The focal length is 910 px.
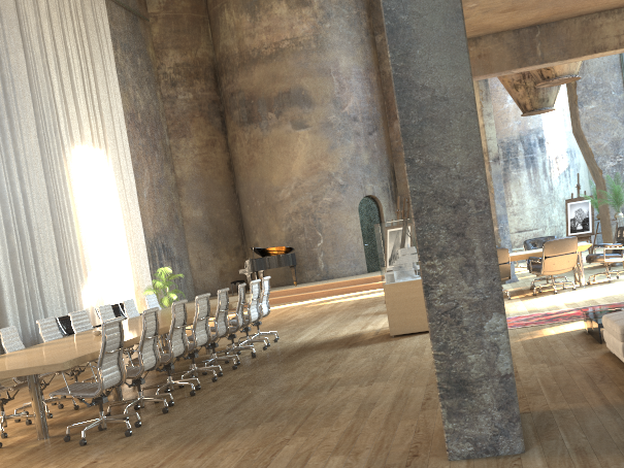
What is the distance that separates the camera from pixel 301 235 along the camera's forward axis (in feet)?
88.2

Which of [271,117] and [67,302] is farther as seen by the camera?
[271,117]

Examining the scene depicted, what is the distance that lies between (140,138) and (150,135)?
0.83 meters

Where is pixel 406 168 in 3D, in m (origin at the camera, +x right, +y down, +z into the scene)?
(0.54, -0.37, 5.28)

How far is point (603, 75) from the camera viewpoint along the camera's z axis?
1868 centimetres

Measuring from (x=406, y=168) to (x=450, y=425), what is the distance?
152 centimetres

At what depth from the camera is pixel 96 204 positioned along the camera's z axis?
821 inches

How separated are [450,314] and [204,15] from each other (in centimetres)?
2516

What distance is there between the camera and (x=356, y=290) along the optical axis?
79.1 ft

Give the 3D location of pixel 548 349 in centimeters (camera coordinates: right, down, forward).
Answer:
(234, 115, 895)

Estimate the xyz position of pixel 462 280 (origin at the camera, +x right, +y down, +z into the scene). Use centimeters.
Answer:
(87, 27, 523)

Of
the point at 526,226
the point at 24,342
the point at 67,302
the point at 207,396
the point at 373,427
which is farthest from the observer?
the point at 526,226

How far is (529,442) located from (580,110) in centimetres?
1447

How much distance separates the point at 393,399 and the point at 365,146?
20161mm

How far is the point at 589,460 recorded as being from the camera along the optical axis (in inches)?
190

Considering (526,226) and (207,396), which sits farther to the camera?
(526,226)

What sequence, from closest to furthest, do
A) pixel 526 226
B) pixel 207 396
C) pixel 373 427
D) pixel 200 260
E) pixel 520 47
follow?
pixel 373 427, pixel 207 396, pixel 520 47, pixel 526 226, pixel 200 260

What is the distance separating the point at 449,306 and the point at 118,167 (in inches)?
728

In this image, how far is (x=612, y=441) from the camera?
5.15 m

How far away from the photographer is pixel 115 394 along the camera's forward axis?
10.1 meters

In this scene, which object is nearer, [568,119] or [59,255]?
[59,255]

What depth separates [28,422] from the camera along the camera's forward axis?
30.3 feet

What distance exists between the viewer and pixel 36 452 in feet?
25.0
